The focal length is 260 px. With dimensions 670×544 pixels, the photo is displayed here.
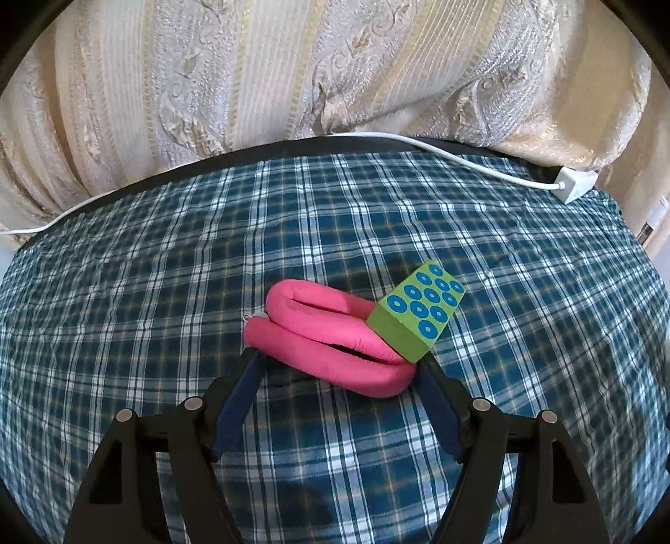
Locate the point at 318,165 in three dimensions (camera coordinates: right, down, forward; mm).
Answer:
(-18, -116, 234)

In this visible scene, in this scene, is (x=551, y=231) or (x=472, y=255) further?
(x=551, y=231)

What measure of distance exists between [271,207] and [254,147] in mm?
125

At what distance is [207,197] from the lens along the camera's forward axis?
0.675 ft

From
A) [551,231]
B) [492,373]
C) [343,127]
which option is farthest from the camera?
[343,127]

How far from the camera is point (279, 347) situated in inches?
4.29

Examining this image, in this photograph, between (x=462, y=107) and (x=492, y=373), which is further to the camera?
(x=462, y=107)

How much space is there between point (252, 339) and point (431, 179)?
0.699 feet

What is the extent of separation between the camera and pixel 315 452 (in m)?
0.096

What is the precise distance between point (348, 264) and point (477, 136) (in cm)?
24.6

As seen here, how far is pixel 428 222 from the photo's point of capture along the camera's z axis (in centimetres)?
18.6

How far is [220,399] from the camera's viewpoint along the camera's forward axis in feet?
0.243

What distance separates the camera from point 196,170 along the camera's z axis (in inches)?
9.43

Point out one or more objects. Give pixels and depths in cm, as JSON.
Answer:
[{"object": "pink foam roller", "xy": [327, 339], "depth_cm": 11.0}]

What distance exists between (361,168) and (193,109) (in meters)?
0.196

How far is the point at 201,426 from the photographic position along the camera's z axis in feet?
0.211

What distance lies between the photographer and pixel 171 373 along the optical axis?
11.5cm

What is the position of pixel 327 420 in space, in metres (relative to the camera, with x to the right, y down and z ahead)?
(-0.004, 0.062, 0.105)
